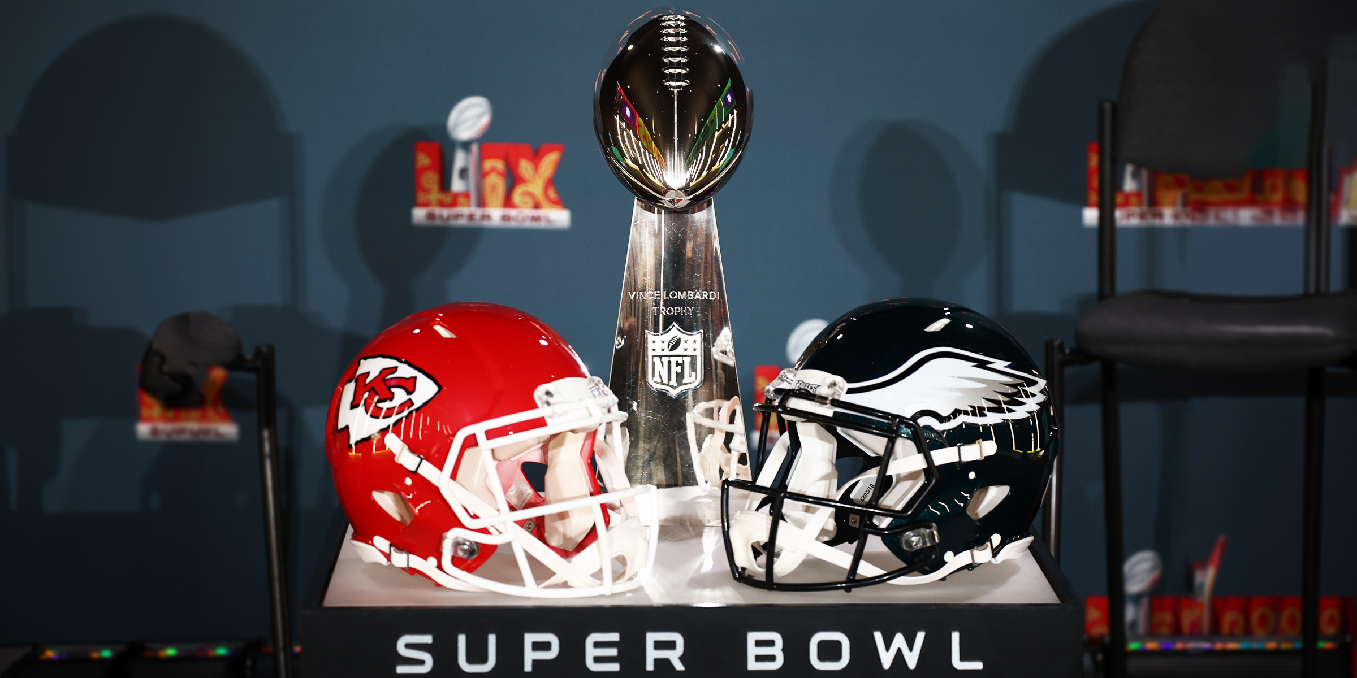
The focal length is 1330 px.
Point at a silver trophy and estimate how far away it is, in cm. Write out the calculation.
Pixel: (676, 246)
Opposite edges: (664, 510), (668, 10)
Apparent size = √((668 - 664)² + (510 - 10)²) = 500 px
True size ≈ 56.9 cm
Distance = focal length × true size / apparent size = 1330 × 56.9 / 500 = 151.4 cm
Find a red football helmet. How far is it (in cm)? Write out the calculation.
Pixel: (486, 457)
Opposite edges: (350, 365), (649, 568)
Apparent size = √((649 - 350)² + (568 - 365)²) = 361 px
True size ≈ 35.3 cm
Distance = focal length × true size / apparent size = 1330 × 35.3 / 361 = 130.1 cm
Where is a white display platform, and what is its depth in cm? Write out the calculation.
Pixel: (691, 585)
Opposite edges: (327, 590), (1049, 585)
Apparent size = √((1049 - 327)² + (590 - 585)²) = 722 px
True size ≈ 71.3 cm
Distance = focal length × true size / apparent size = 1330 × 71.3 / 722 = 131.3 cm
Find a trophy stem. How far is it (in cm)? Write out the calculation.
Pixel: (673, 344)
Opposite edges: (668, 486), (676, 212)
Apparent size = √((676 - 668)² + (486 - 212)²) = 274 px
True size ≈ 31.2 cm
Distance = focal length × true size / apparent size = 1330 × 31.2 / 274 = 151.4 cm
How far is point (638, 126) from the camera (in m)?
1.423
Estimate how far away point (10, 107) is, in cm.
199.5
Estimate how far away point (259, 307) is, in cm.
205.4
